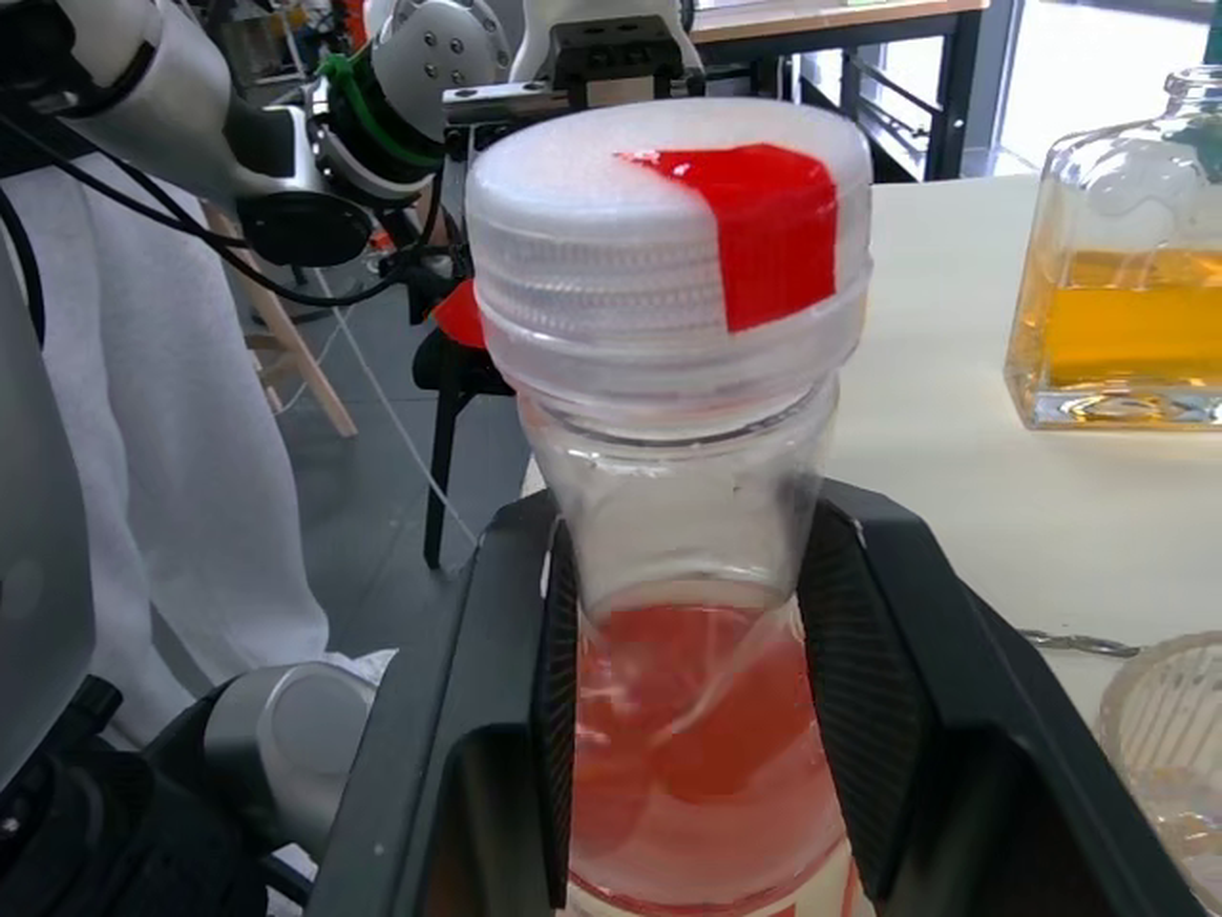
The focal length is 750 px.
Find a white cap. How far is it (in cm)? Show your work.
Location: (600, 291)
Endpoints: (479, 276), (868, 236)
Size in the image = √((868 − 479)² + (276 − 236)²) = 391 px
Actual size ≈ 3.3 cm
Distance from the camera = focal length × actual size ÷ size in the image = 750 × 3.3 ÷ 391 = 6.3 cm
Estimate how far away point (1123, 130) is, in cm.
30.1
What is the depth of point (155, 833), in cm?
31.5
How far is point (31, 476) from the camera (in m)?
0.23
